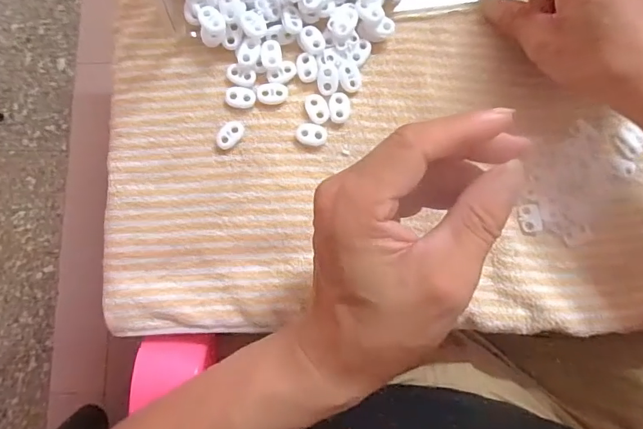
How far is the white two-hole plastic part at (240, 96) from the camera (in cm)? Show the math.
Edge pixels: (224, 97), (256, 97)
Actual size ≈ 2.3 cm
Size in the image = 256 - 224 = 32 px
Focal length ≈ 450 px
Distance = focal length * actual size / size in the image = 450 * 2.3 / 32 = 32.3 cm
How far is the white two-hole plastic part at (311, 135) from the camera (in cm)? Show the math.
Edge pixels: (295, 134), (327, 134)
Actual size ≈ 2.3 cm
Size in the image = 327 - 295 = 32 px
Distance = focal length * actual size / size in the image = 450 * 2.3 / 32 = 32.3 cm
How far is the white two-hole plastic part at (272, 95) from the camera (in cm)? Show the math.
Edge pixels: (256, 93), (288, 93)
Actual size ≈ 2.4 cm
Size in the image = 288 - 256 = 32 px
Distance = focal length * actual size / size in the image = 450 * 2.4 / 32 = 33.8 cm
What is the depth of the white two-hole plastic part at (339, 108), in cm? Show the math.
Edge pixels: (339, 92), (339, 124)
Actual size ≈ 2.3 cm
Size in the image = 124 - 92 = 32 px
Distance = focal length * actual size / size in the image = 450 * 2.3 / 32 = 32.3 cm
